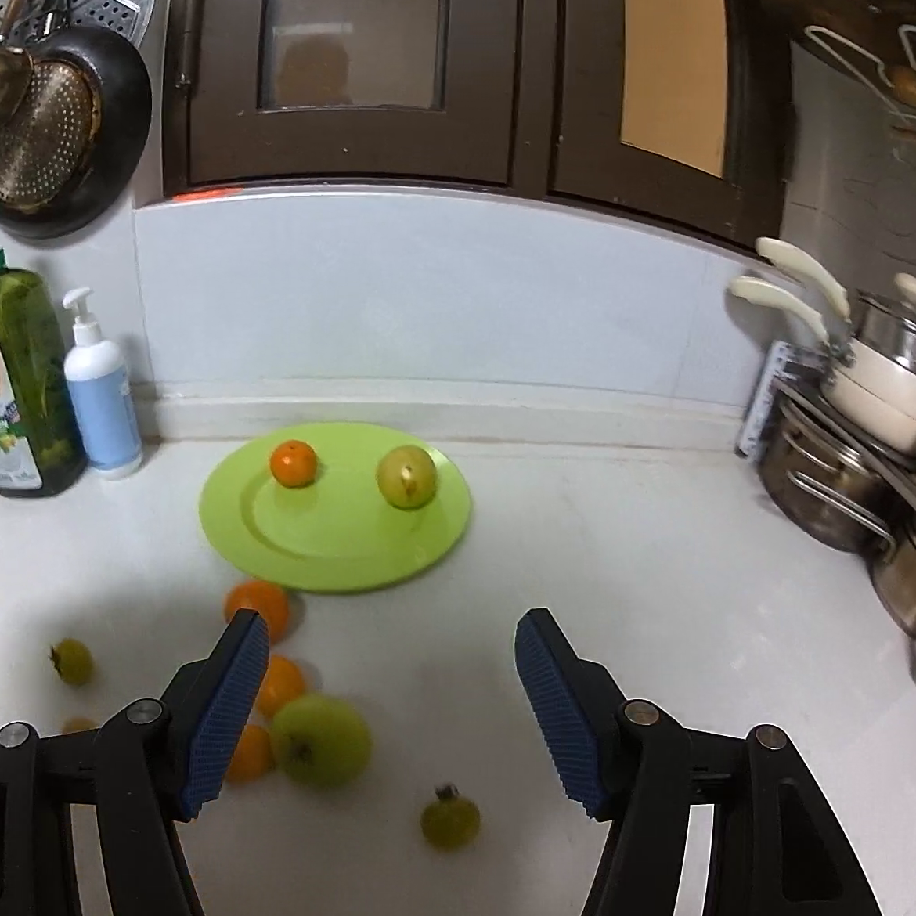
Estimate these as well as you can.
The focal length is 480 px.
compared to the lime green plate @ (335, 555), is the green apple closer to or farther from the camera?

closer

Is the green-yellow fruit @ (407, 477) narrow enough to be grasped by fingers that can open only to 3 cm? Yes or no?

no

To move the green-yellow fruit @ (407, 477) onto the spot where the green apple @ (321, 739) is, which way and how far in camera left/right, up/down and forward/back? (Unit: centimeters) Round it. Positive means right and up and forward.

[-4, -12, -18]

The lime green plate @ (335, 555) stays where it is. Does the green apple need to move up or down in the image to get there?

up

